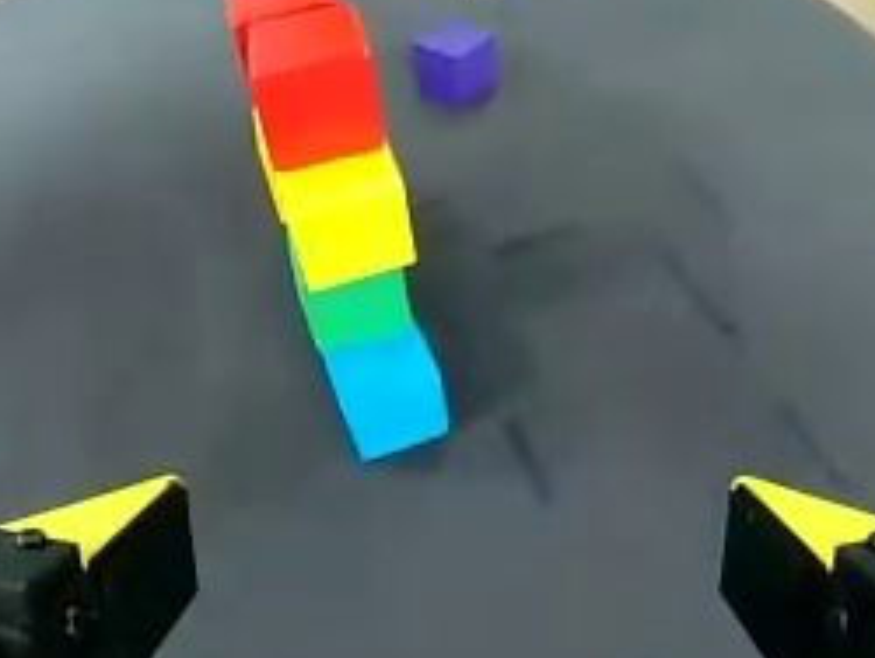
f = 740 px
<question>How much distance lies between the yellow cube at [341, 211] and the small purple cube at [456, 61], point to point? In cm, please.</question>
<answer>17.9 cm</answer>
<question>Between the small purple cube at [456, 61] and the yellow cube at [341, 211], which is at greater depth?</question>
<answer>The small purple cube</answer>
<question>What does the red cube at [309, 64] measure across? In cm, please.</question>
<answer>3.1 cm</answer>
